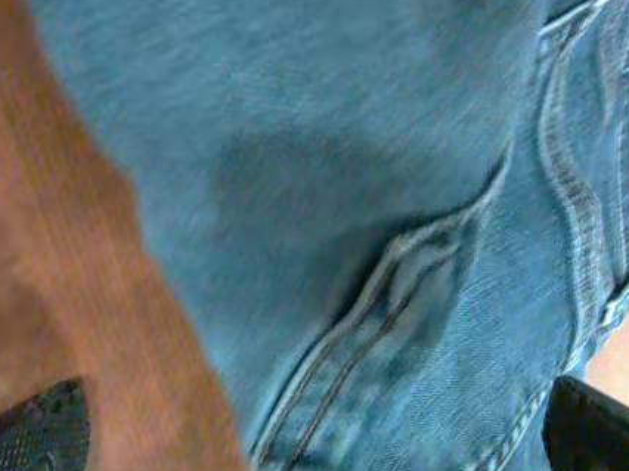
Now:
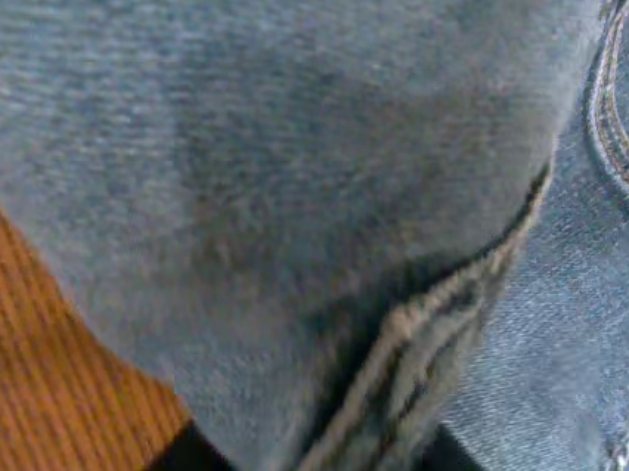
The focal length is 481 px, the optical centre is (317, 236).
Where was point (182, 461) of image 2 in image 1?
on the gripper
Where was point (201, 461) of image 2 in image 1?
on the gripper
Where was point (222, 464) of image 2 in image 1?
on the gripper
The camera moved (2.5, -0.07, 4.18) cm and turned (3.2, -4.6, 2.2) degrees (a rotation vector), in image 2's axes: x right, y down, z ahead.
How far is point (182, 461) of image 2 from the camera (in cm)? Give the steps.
Match in image 1: it moves with the camera, so can't triangulate
Estimated depth ≈ 6.3 cm
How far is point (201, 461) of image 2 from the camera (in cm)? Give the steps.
Match in image 1: it moves with the camera, so can't triangulate
Estimated depth ≈ 6.3 cm
